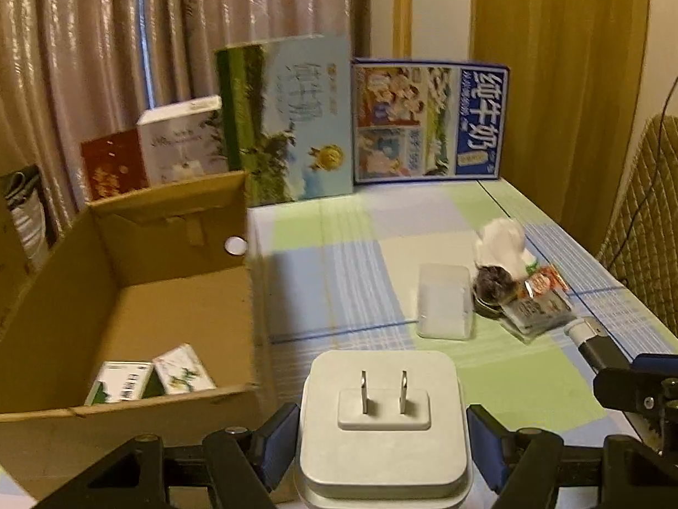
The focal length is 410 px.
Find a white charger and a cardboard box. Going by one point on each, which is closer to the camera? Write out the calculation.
White charger: at (384, 436), depth: about 12.7 cm
Cardboard box: at (142, 279), depth: about 47.5 cm
Depths: 12.7 < 47.5
Closer: white charger
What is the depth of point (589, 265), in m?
0.531
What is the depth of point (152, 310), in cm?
44.1
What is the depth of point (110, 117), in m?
1.187
